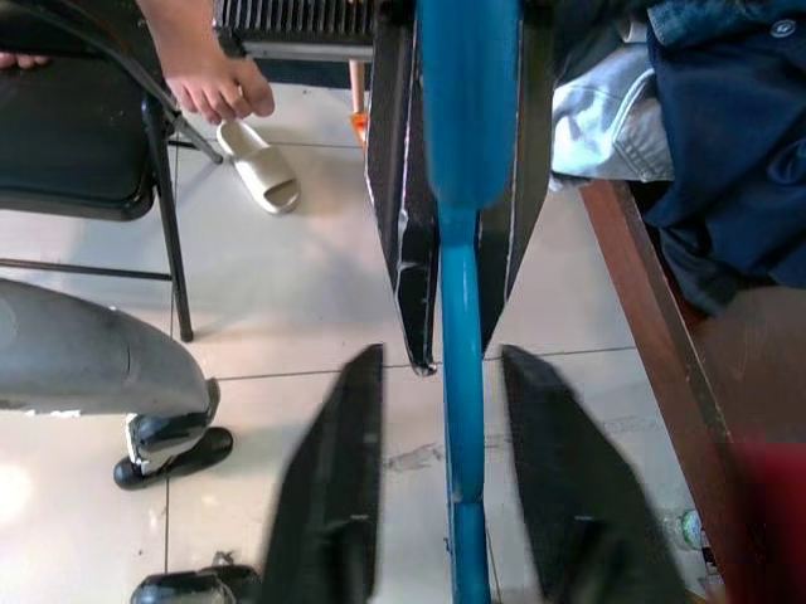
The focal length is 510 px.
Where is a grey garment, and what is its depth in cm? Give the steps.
Location: (608, 128)
Opposite edges: (602, 61), (612, 178)
Span in pixels = sqrt((612 - 602)**2 + (178 - 61)**2) = 117 px
Physical span ~ 7.9 cm
Distance from the camera = focal length * physical span / span in pixels = 510 * 7.9 / 117 = 34.4 cm
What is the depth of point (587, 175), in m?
0.364
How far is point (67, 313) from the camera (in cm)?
37.2
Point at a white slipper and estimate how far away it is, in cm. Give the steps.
Location: (265, 170)
Opposite edges: (241, 176), (279, 152)
Span in pixels = sqrt((279 - 241)**2 + (176 - 152)**2) = 45 px
Physical span ~ 9.7 cm
Distance from the camera = focal length * physical span / span in pixels = 510 * 9.7 / 45 = 109.9 cm
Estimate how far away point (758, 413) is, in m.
0.353
